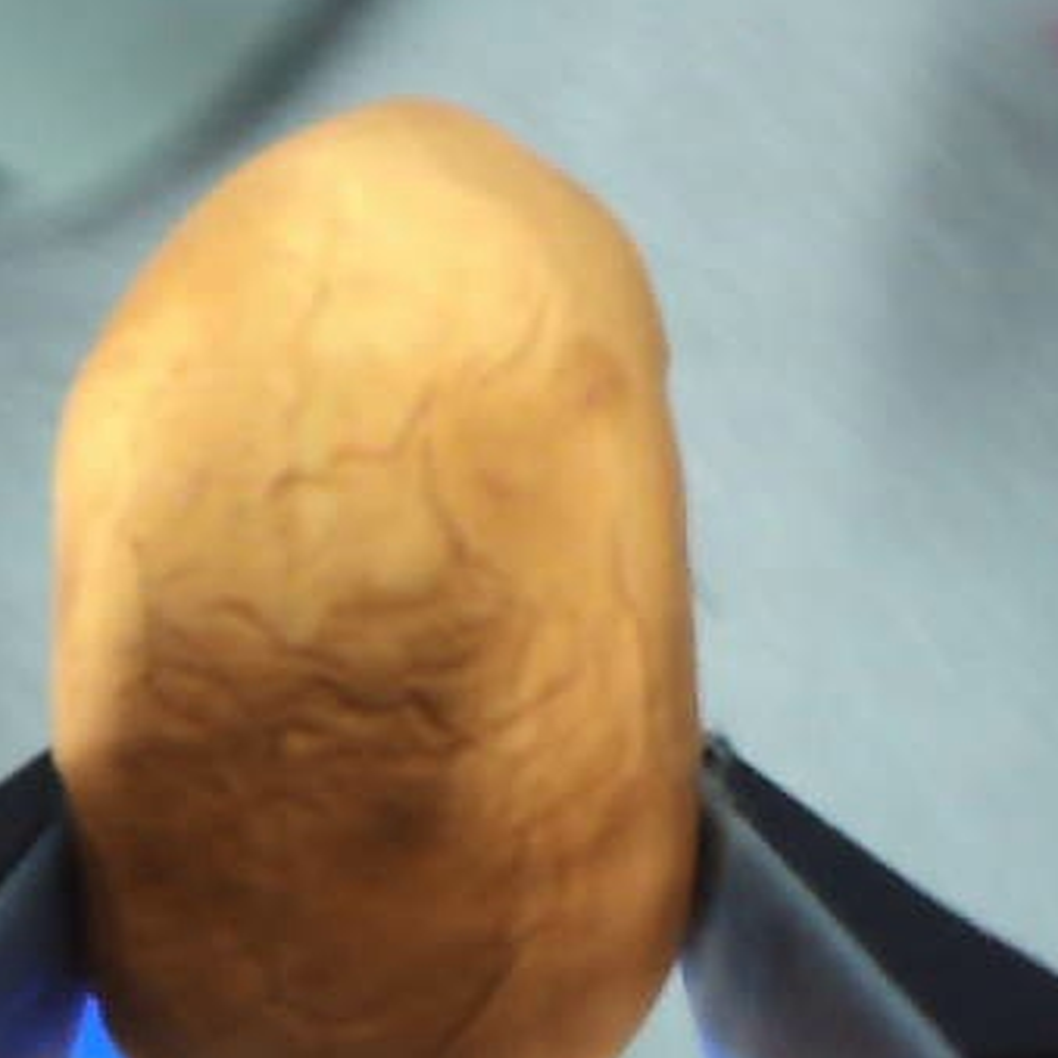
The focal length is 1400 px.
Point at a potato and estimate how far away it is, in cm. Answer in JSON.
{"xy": [372, 653], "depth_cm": 9.3}
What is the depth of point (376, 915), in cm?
9.5
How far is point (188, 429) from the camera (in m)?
0.096
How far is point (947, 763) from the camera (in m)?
0.291
